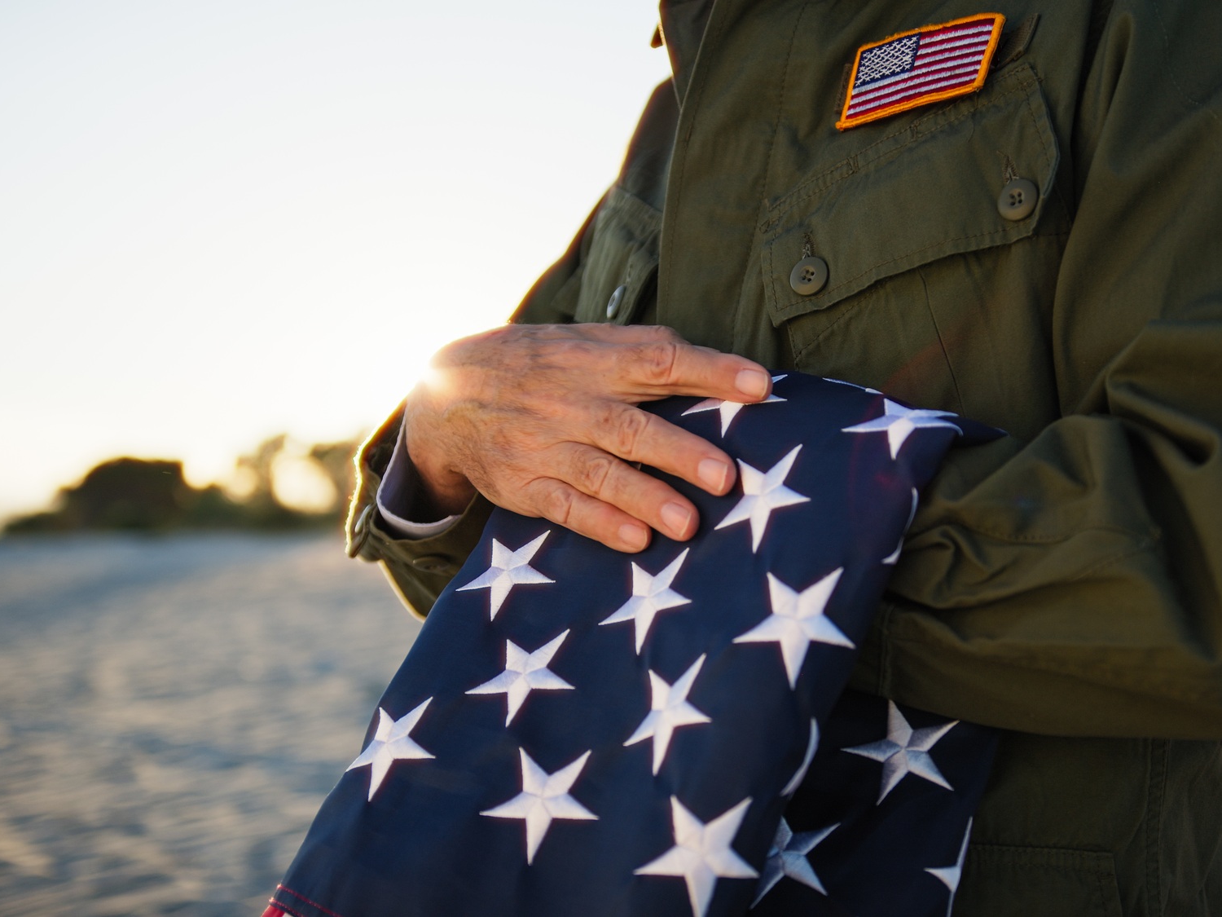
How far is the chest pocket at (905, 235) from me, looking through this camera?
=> 58 centimeters
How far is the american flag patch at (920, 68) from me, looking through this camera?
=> 60 centimeters
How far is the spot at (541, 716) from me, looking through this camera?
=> 53 centimeters
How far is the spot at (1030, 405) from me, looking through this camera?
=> 56 centimeters
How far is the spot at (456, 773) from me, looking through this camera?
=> 53 centimeters
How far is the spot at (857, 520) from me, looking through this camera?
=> 49 centimeters
